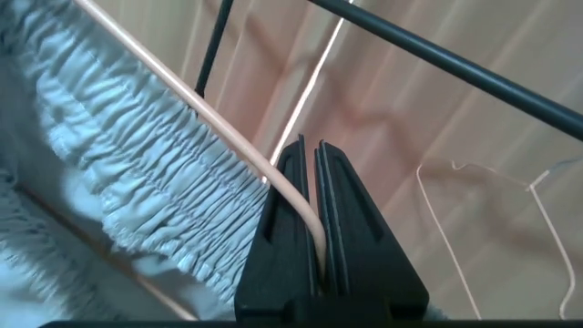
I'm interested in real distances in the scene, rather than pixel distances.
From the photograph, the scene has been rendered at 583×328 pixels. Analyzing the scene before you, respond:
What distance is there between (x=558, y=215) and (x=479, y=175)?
0.122m

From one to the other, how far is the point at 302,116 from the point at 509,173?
1.216 ft

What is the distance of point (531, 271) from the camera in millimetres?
503

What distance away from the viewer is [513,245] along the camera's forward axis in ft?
1.641

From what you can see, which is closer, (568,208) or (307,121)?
(568,208)

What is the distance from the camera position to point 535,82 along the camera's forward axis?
40.8 centimetres

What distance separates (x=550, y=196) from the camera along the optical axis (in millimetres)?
447

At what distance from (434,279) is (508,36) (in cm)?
44.7

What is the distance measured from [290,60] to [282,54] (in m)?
0.020

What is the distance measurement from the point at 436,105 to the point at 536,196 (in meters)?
0.207

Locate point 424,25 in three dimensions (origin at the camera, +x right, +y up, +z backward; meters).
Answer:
(0.202, 0.213, -0.444)

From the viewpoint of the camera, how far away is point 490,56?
418 millimetres

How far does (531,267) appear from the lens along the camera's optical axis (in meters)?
0.501

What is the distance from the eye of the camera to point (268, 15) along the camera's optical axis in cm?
56.9

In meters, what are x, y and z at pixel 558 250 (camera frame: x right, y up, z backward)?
(0.431, -0.134, -0.472)

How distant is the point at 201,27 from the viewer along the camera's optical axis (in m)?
0.671

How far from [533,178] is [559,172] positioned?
31 mm

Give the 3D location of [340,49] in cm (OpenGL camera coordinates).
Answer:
(8.8, 20.6, -52.3)

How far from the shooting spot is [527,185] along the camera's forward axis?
18.02 inches
